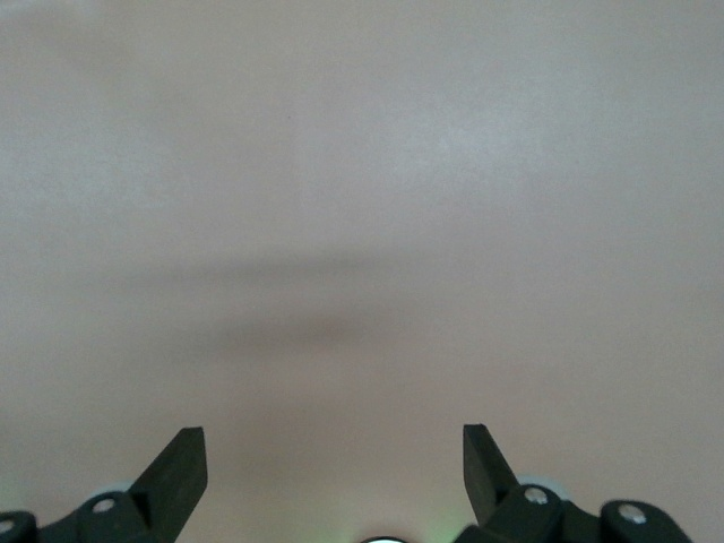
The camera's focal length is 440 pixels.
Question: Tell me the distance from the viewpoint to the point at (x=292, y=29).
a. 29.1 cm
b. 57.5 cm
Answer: b. 57.5 cm

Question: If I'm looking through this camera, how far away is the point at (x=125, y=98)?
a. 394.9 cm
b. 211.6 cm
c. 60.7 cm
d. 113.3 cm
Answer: c. 60.7 cm

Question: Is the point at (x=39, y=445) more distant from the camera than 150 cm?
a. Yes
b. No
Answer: b. No

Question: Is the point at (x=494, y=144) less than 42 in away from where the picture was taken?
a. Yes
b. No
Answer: a. Yes

